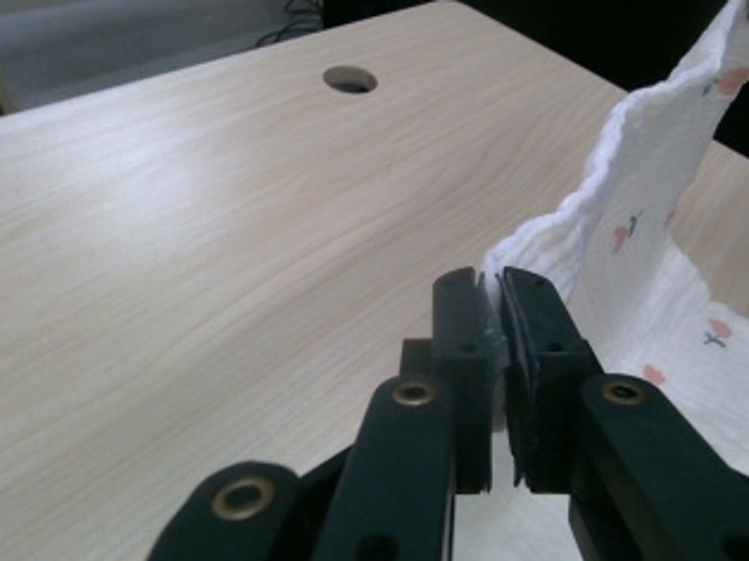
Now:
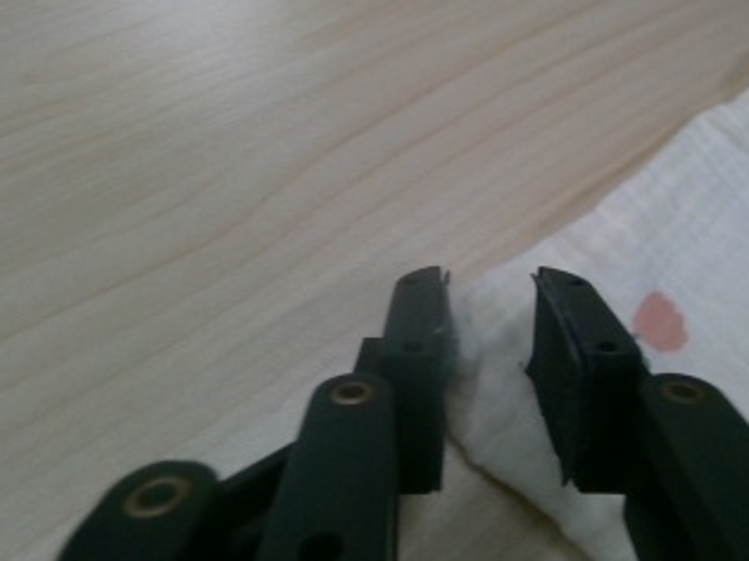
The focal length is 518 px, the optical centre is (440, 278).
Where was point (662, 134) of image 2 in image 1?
[366, 301]
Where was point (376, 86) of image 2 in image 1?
[215, 296]
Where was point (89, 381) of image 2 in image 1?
[72, 448]
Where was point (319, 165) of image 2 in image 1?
[183, 339]
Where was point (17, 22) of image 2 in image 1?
[31, 287]
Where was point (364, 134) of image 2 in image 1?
[207, 321]
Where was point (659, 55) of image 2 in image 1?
[372, 258]
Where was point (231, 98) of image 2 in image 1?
[140, 311]
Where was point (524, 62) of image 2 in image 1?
[295, 273]
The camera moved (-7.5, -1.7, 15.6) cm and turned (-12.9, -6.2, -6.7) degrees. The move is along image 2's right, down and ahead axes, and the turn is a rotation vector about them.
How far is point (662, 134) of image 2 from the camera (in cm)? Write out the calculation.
Match in image 1: (366, 301)
Lens distortion: small
Without the rotation = (366, 301) rotated by (12.9, 6.2, 6.7) degrees = (427, 178)
Parallax in x = 427 - 662 = -235 px
Pixels from centre = 427 - 440 = -13 px
Depth = (focal length * move right - pixels from centre * move ahead) / parallax = (518 * (-7.5) - (-13) * 15.6) / (-235) = (-3885 - (-202.8)) / (-235) = -3682.2 / (-235) = 15.7 cm
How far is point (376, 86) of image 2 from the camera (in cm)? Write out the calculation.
Match in image 1: (215, 296)
Lens distortion: small
Without the rotation = (215, 296) rotated by (12.9, 6.2, 6.7) degrees = (281, 157)
Parallax in x = 281 - 376 = -95 px
Pixels from centre = 281 - 440 = -159 px
Depth = (focal length * move right - pixels from centre * move ahead) / parallax = (518 * (-7.5) - (-159) * 15.6) / (-95) = (-3885 - (-2480.4)) / (-95) = -1404.6 / (-95) = 14.8 cm
